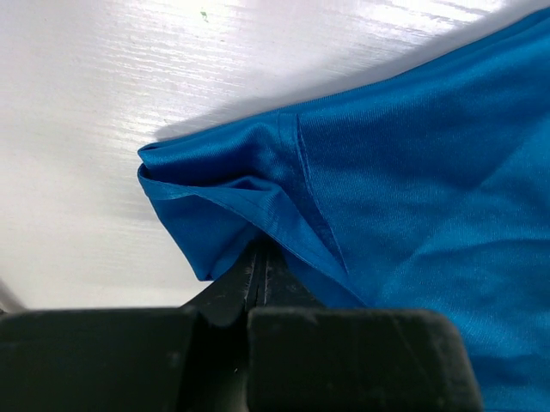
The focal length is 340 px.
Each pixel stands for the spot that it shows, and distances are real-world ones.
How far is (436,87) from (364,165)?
38 mm

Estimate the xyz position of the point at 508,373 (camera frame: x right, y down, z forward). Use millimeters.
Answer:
(139, 98, 200)

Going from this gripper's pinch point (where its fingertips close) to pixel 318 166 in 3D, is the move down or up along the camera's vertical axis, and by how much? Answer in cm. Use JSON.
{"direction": "up", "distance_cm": 3.5}

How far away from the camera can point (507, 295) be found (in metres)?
0.173

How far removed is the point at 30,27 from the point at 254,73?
0.262ft

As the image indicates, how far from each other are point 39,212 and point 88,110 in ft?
0.201

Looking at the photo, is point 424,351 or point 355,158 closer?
point 424,351

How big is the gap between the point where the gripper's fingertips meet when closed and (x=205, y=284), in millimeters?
51

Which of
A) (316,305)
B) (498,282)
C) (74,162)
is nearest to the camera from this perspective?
(316,305)

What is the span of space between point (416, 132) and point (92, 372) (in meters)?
0.130

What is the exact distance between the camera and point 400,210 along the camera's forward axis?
15.1 centimetres

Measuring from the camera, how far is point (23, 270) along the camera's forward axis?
0.177 metres

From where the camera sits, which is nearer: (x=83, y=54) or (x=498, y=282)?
(x=83, y=54)

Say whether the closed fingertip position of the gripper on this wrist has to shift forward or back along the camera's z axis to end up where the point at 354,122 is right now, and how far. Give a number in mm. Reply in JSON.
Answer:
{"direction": "back", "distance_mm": 22}

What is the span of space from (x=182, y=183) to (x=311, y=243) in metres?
0.063

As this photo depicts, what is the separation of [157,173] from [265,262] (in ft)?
0.199

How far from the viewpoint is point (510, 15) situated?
0.371 feet

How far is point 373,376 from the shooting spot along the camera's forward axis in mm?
30

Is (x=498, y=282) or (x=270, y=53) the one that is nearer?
(x=270, y=53)

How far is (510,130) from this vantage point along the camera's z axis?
0.128m

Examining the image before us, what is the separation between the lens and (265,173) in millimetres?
142

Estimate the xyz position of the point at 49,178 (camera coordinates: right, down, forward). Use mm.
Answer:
(-102, -14, 148)

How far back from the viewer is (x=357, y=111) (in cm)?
12.5

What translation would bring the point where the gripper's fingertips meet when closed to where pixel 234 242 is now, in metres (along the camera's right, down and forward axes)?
(-0.014, -0.002, 0.004)

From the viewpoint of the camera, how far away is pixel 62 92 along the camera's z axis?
128 millimetres

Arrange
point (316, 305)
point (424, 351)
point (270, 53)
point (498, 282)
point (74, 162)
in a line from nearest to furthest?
point (424, 351)
point (316, 305)
point (270, 53)
point (74, 162)
point (498, 282)

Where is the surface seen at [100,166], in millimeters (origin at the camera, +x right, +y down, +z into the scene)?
(-77, -19, 145)
